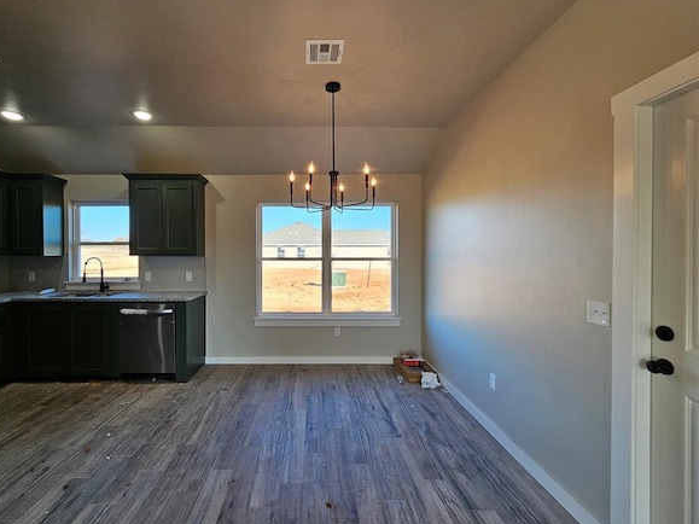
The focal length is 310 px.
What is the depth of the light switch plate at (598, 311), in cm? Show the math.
Edge pixels: (598, 301), (598, 325)
Real size ≈ 12.3 cm
Size in the image = 325 - 301 = 24 px
Distance = focal length · real size / size in the image = 310 · 12.3 / 24 = 158.9 cm
